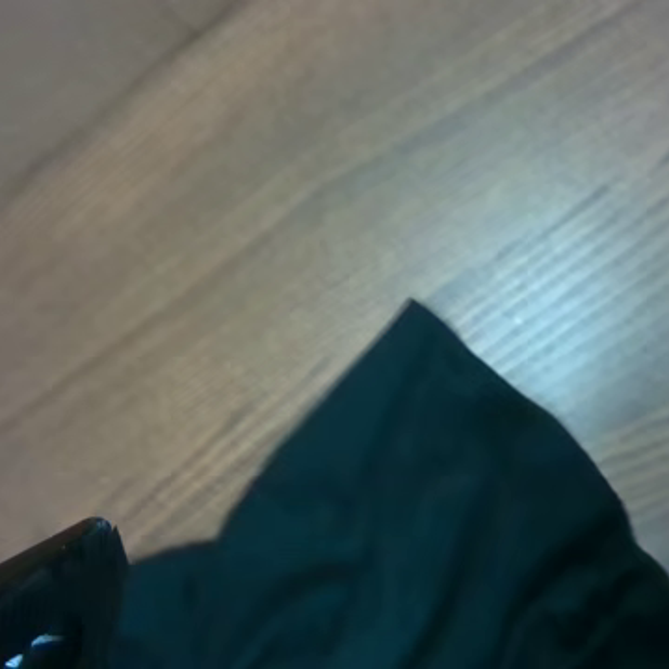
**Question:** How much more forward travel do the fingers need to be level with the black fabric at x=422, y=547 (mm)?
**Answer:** 198 mm.

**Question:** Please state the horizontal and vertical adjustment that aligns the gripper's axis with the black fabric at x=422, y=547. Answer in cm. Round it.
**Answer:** Right: 1 cm, down: 19 cm.

